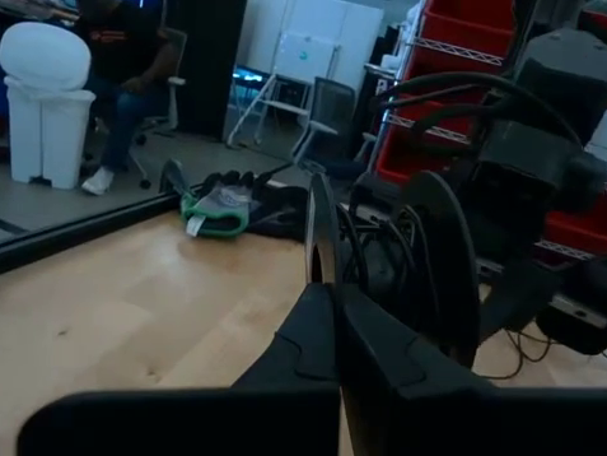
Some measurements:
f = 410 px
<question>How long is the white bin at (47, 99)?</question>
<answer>0.93 metres</answer>
